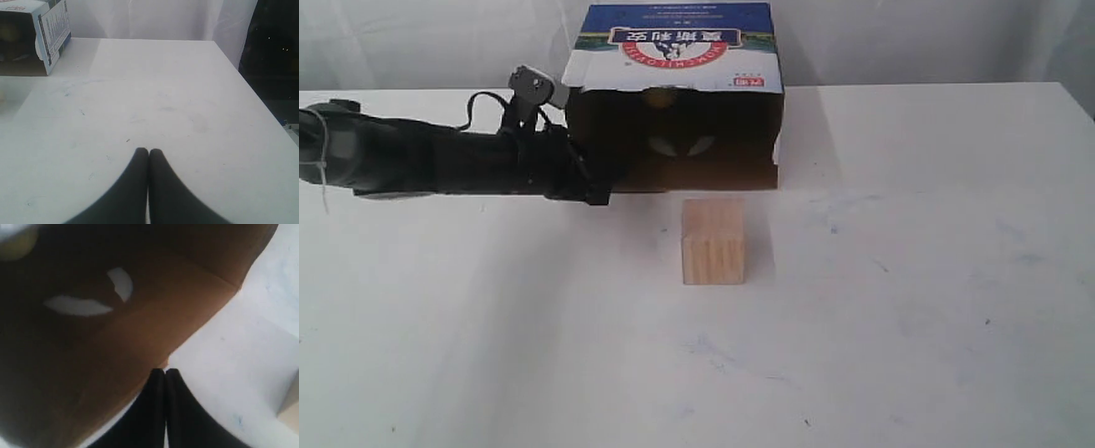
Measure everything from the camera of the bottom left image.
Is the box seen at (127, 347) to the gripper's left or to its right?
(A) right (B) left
B
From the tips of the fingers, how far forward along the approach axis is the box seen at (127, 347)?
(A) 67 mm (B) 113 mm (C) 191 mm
A
